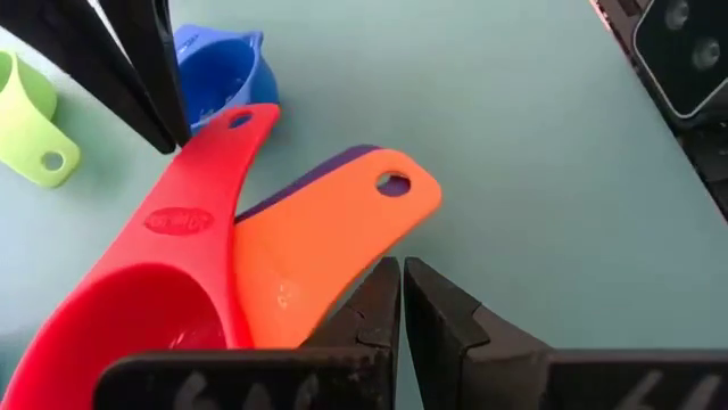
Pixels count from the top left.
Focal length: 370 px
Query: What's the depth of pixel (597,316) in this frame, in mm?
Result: 115 mm.
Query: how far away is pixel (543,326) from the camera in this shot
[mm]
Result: It's 118 mm away.
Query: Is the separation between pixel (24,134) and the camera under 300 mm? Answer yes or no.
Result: Yes.
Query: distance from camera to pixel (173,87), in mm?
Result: It's roughly 120 mm from the lens.
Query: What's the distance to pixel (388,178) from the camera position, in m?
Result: Roughly 0.107 m from the viewpoint.
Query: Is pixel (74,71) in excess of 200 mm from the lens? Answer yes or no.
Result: No.
